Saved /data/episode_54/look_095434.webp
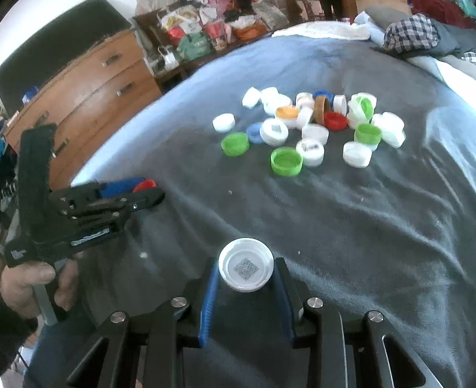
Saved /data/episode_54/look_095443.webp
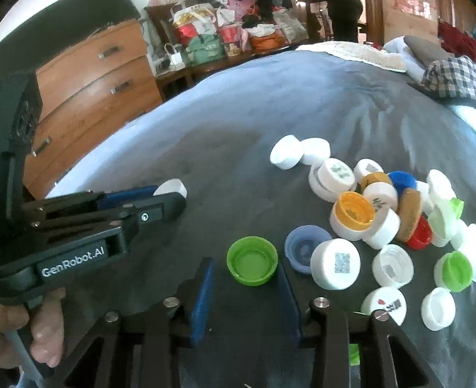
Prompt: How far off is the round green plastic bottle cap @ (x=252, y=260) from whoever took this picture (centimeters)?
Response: 12.1 cm

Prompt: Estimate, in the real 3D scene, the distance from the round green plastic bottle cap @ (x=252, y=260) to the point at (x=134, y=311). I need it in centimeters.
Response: 8.6 cm

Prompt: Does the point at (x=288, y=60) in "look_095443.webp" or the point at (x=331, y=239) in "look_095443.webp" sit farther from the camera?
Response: the point at (x=288, y=60) in "look_095443.webp"

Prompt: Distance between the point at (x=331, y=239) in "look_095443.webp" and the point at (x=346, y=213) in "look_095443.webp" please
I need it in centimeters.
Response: 3.0 cm

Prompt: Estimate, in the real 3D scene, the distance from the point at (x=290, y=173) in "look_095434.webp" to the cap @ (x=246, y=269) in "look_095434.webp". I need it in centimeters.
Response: 10.4 cm

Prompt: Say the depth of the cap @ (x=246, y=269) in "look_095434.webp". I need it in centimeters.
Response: 11.0 cm

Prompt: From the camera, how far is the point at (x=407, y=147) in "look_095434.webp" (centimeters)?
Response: 17.5 cm

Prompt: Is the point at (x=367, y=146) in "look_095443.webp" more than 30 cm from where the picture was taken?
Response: nope

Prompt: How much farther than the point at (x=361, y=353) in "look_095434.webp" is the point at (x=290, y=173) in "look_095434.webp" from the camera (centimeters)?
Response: 13.4 cm

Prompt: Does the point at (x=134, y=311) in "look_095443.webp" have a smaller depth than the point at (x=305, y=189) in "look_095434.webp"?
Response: yep

